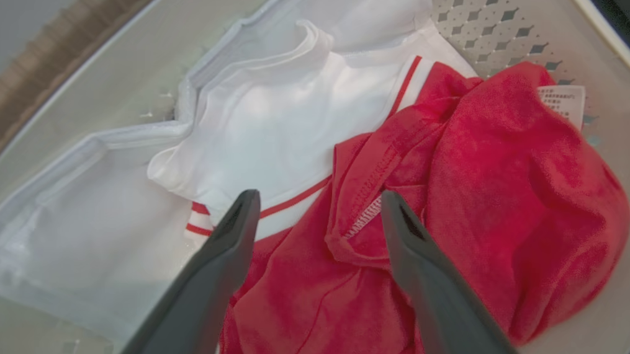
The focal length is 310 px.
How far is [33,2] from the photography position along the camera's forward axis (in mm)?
209

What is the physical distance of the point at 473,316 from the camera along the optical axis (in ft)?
0.22

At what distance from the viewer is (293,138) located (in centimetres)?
19.9

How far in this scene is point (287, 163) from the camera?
19.7 cm

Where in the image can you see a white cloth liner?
(71, 217)

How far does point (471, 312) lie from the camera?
0.07 m

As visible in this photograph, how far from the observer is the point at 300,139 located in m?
0.20

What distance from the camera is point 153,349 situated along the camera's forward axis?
58 millimetres
